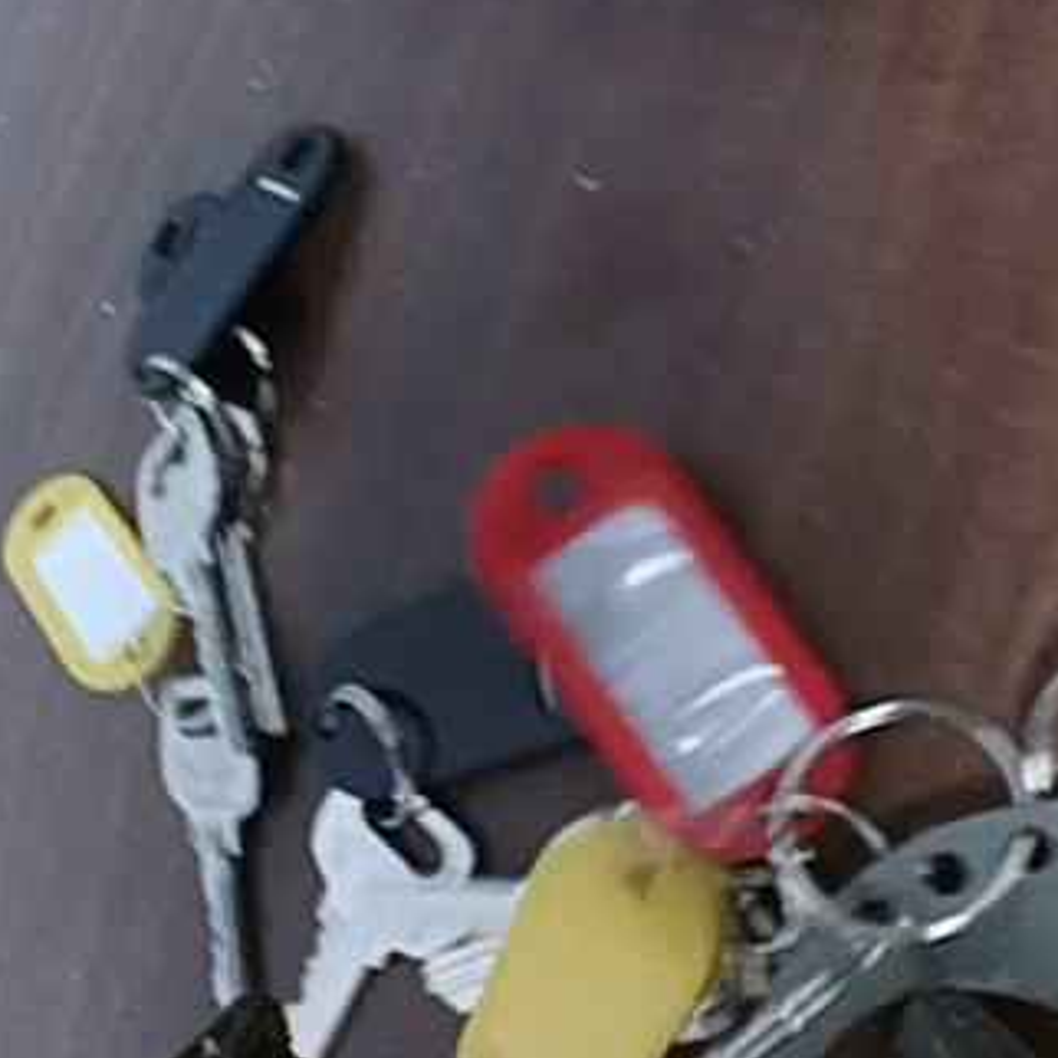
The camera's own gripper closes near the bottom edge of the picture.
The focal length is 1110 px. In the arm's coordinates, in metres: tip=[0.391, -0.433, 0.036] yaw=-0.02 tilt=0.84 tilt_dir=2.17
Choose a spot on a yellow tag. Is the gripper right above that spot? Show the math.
Yellow tag: at (90, 586)
Going straight down, the gripper lands at: (638, 1036)
Error right in the image ≈ -0.104 m
Error up in the image ≈ 0.050 m
Image right, in the arm's axes = (cos(yaw), sin(yaw)) = (cos(-0.02), sin(-0.02)) = (1.000, -0.020)
Image up, in the arm's axes = (-sin(yaw), cos(yaw)) = (0.020, 1.000)
Move = error right × image right + error up × image up = -0.104 × (1.000, -0.020) + 0.050 × (0.020, 1.000) = (-0.103, 0.052) m
New position = tip + move = (0.391, -0.433) + (-0.103, 0.052) = (0.288, -0.381) m
Distance to move = √((-0.103)² + 0.052²) = 0.115 m
Lined up (within 0.02 m)? 0.115 ≥ 0.02, so no
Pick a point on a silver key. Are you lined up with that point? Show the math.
Silver key: at (208, 763)
Going straight down, the gripper lands at: (638, 1036)
Error right in the image ≈ -0.077 m
Error up in the image ≈ 0.023 m
Image right, in the arm's axes = (cos(yaw), sin(yaw)) = (cos(-0.02), sin(-0.02)) = (1.000, -0.020)
Image up, in the arm's axes = (-sin(yaw), cos(yaw)) = (0.020, 1.000)
Move = error right × image right + error up × image up = -0.077 × (1.000, -0.020) + 0.023 × (0.020, 1.000) = (-0.077, 0.025) m
New position = tip + move = (0.391, -0.433) + (-0.077, 0.025) = (0.314, -0.408) m
Distance to move = √((-0.077)² + 0.025²) = 0.081 m
Lined up (within 0.02 m)? 0.081 ≥ 0.02, so no
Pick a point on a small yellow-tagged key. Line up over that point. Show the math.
Small yellow-tagged key: at (609, 961)
Going straight down, the gripper lands at: (638, 1036)
Error right in the image ≈ -0.003 m
Error up in the image ≈ 0.007 m
Image right, in the arm's axes = (cos(yaw), sin(yaw)) = (cos(-0.02), sin(-0.02)) = (1.000, -0.020)
Image up, in the arm's axes = (-sin(yaw), cos(yaw)) = (0.020, 1.000)
Move = error right × image right + error up × image up = -0.003 × (1.000, -0.020) + 0.007 × (0.020, 1.000) = (-0.003, 0.007) m
New position = tip + move = (0.391, -0.433) + (-0.003, 0.007) = (0.388, -0.426) m
Distance to move = √((-0.003)² + 0.007²) = 0.008 m
Already lined up (within 0.02 m)? 0.008 < 0.02, so yes
